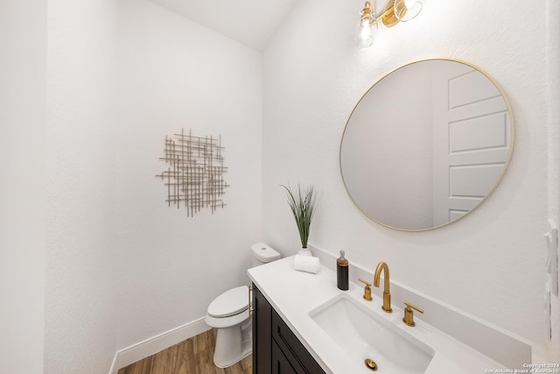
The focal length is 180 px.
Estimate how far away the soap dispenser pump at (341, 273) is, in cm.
90.6
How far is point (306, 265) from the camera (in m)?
1.083
